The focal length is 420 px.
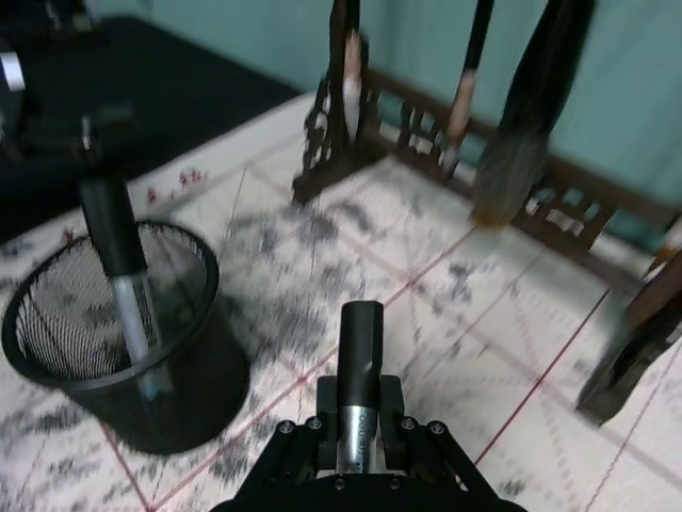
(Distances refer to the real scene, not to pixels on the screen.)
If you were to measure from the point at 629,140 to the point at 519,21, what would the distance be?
11.7cm

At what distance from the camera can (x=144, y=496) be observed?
7.80 inches

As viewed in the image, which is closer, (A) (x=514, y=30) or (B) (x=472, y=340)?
(B) (x=472, y=340)

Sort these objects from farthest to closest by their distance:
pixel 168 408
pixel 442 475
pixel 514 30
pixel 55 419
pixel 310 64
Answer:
pixel 310 64, pixel 514 30, pixel 55 419, pixel 168 408, pixel 442 475

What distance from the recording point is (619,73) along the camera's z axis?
28.3 cm

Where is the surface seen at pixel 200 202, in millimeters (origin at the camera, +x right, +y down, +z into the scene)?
(-106, -42, 322)

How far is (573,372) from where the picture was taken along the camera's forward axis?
0.746 feet

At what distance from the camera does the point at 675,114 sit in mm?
275

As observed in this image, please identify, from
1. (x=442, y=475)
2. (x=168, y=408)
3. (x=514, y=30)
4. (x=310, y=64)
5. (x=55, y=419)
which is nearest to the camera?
(x=442, y=475)

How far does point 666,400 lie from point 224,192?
30.9cm

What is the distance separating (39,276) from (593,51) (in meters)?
0.355

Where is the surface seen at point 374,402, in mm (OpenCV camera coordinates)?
(14, 55, 157)

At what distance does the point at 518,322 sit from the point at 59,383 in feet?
0.753

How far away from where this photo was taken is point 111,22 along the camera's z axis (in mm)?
531

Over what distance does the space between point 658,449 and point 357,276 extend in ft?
0.586

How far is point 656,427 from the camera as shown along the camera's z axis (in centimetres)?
20.9

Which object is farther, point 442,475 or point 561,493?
point 561,493

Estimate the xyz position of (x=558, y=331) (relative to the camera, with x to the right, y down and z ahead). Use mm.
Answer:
(129, 44, 244)

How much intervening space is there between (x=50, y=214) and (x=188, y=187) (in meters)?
0.106

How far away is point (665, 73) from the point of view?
266 mm

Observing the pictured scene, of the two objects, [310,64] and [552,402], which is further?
[310,64]

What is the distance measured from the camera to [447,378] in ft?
0.751

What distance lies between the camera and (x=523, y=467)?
0.201 meters
